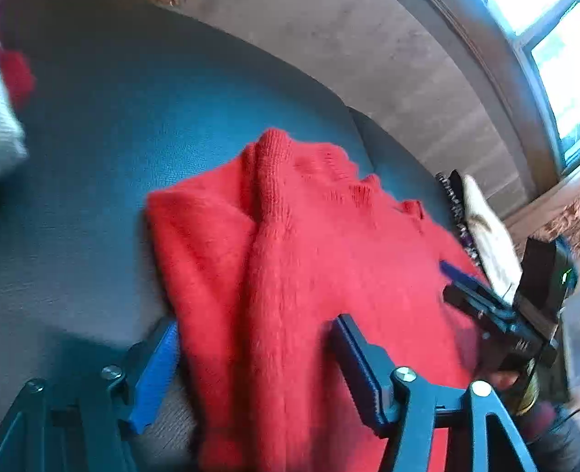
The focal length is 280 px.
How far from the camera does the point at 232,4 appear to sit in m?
0.424

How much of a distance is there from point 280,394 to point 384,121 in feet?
2.405

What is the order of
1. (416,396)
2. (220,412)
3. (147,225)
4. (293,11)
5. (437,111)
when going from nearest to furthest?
(416,396) → (220,412) → (147,225) → (293,11) → (437,111)

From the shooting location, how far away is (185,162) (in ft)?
0.555

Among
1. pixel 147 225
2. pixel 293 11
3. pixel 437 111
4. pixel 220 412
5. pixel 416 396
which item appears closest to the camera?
pixel 416 396

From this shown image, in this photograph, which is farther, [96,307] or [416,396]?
[96,307]

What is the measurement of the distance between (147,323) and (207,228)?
2.05 inches

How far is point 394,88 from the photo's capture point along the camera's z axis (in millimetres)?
593

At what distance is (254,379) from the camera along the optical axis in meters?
0.095

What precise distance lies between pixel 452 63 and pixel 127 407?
805 millimetres

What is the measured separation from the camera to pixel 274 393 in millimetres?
93

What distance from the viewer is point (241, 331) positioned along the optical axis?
107 mm

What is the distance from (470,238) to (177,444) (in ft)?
2.001

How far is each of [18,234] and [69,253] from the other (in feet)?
0.094

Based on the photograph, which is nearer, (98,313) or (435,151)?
(98,313)

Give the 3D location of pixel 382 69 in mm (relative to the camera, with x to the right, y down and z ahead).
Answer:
(226, -387, 555)

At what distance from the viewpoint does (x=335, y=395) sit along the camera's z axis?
0.364 feet

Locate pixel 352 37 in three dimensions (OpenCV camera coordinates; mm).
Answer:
(149, -431, 495)

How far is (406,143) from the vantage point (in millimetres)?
729

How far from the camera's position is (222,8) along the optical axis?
0.430m

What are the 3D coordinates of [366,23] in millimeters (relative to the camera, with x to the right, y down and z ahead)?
(180, -454, 466)

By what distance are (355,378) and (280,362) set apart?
0.029 meters
